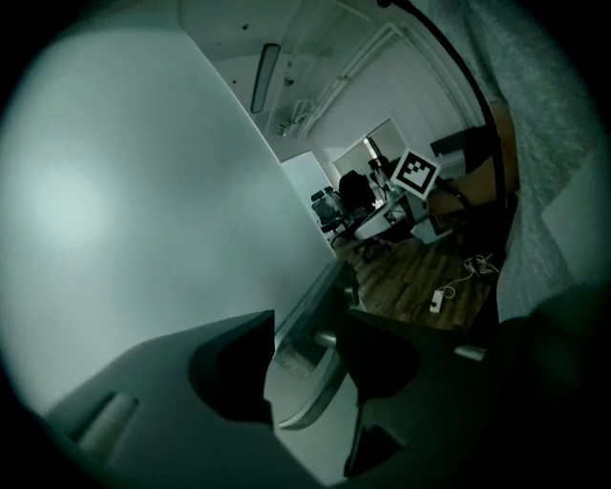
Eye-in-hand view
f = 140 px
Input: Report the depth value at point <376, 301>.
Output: About 4.1 ft.
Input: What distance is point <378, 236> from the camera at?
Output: Roughly 0.9 ft.
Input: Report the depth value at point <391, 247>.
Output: 5.8 ft or so.
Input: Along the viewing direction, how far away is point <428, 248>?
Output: I'd estimate 4.5 ft.
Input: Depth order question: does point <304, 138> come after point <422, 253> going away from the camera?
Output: Yes
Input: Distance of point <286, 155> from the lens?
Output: Roughly 10.9 ft from the viewpoint.
